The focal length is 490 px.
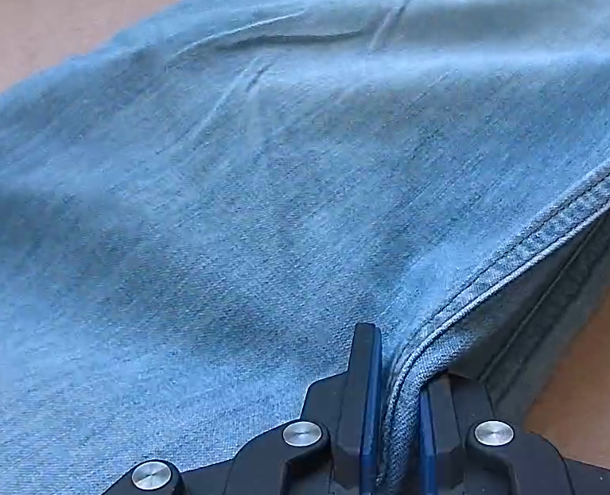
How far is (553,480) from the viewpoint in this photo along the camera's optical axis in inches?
2.44

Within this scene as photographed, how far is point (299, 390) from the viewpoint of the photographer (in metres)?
0.118

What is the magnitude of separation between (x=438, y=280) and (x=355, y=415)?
5.2 centimetres

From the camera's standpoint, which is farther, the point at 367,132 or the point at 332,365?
the point at 367,132

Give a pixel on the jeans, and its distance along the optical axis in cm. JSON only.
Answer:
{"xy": [264, 162], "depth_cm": 15.4}

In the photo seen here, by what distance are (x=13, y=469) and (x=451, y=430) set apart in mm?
115

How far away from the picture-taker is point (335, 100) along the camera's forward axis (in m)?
0.162

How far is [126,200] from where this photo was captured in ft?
0.491

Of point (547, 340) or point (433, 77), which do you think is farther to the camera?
point (433, 77)

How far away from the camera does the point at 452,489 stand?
0.227ft

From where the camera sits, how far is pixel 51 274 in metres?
0.141

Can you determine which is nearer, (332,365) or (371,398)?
(371,398)

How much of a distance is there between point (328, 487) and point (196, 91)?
0.477ft

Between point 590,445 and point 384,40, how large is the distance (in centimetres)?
16.3

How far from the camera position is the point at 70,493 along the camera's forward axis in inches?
4.10

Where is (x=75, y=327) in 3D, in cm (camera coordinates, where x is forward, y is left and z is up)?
(13.3, 6.9, -2.4)

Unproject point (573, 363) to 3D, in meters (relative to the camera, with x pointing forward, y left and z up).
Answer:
(0.127, -0.078, -0.036)

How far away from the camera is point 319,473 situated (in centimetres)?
7.7
